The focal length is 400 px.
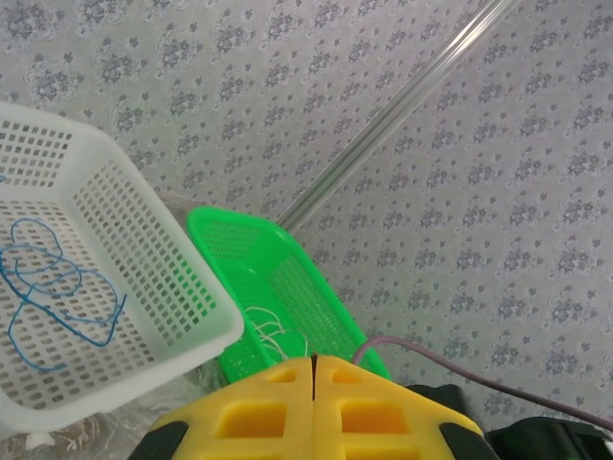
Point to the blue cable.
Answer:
(30, 298)

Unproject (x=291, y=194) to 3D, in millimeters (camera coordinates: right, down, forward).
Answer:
(-38, -87, 991)

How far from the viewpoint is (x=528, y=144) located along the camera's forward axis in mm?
763

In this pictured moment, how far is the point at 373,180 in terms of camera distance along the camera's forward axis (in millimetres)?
943

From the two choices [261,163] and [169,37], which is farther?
[261,163]

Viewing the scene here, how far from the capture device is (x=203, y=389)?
491 millimetres

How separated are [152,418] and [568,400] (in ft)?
2.111

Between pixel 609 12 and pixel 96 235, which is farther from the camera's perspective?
pixel 609 12

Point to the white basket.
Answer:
[158,280]

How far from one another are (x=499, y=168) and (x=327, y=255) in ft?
1.388

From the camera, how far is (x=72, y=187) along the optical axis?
0.534 metres

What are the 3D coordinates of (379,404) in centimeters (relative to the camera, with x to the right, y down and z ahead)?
(1.3, 3.1, 7.1)

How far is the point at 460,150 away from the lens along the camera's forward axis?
2.744 feet

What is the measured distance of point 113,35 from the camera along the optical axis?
1.769 ft

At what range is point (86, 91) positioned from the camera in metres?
0.575

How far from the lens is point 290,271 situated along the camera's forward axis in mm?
741

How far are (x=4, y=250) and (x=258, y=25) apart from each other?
470 mm

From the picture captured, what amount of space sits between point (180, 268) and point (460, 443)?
0.462 m

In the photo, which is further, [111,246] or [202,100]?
[202,100]
